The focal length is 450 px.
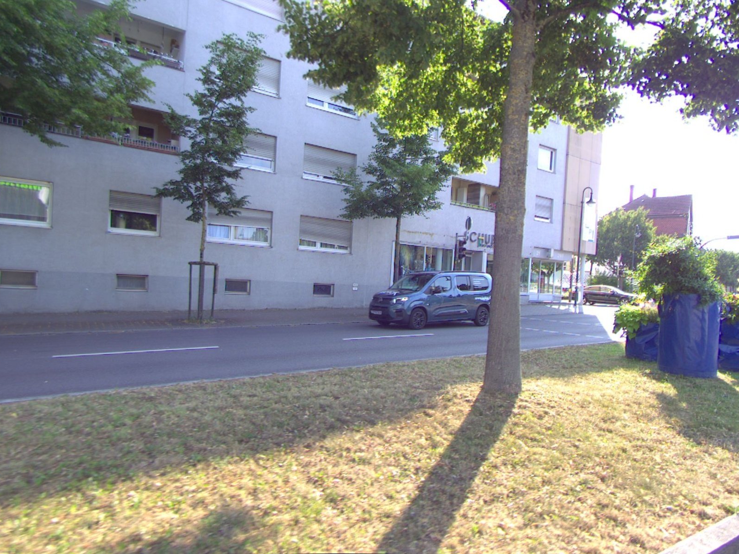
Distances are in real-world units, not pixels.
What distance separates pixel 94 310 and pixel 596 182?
2844cm

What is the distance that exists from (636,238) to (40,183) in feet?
158

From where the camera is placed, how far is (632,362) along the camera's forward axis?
7741 millimetres

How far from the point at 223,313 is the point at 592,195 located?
24172 mm

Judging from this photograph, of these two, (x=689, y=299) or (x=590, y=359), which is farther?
(x=590, y=359)

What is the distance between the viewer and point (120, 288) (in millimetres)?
14377

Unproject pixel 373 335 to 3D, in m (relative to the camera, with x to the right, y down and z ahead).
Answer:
(0.09, 1.39, 11.11)

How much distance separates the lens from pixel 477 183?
24.1 m

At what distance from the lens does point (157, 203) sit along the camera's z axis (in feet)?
49.0

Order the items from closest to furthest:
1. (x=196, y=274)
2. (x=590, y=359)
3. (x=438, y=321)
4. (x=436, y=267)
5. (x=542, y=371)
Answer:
(x=542, y=371) < (x=590, y=359) < (x=438, y=321) < (x=196, y=274) < (x=436, y=267)

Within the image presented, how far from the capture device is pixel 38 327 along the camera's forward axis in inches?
416

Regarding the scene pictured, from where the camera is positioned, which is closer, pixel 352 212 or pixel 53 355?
pixel 53 355

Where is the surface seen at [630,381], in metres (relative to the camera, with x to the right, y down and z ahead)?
(3.54, 1.37, 6.40)

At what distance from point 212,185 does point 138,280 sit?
401 centimetres

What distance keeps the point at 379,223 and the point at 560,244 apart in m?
12.9

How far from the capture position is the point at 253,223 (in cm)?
1700

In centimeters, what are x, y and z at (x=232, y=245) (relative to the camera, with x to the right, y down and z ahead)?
(-505, -109, 1640)

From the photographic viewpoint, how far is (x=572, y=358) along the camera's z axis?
316 inches

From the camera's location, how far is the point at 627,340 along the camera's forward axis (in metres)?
8.80

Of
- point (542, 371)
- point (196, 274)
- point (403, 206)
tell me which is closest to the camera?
point (542, 371)

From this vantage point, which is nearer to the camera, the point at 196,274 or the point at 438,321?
the point at 438,321

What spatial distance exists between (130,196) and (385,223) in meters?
10.3

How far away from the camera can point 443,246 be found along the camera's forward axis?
77.1ft
